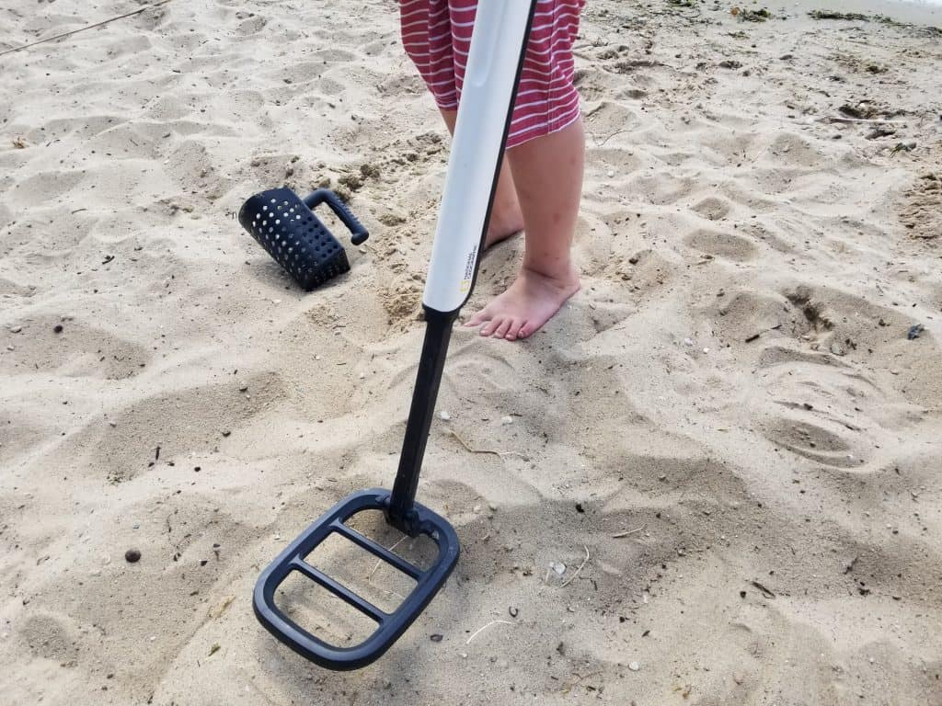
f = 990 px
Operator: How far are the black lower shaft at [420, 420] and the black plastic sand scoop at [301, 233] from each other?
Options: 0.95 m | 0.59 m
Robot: 0.59 m
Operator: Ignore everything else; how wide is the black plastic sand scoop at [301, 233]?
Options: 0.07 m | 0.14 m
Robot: 0.14 m
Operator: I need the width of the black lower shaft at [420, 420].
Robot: 0.02 m
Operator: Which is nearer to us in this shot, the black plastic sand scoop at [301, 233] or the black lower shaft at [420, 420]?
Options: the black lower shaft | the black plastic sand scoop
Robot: the black lower shaft
